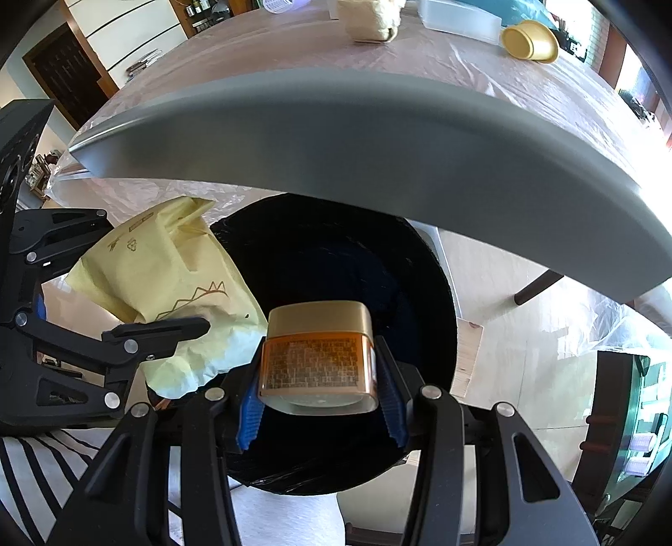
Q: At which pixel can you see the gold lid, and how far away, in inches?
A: (319, 319), 3.6 inches
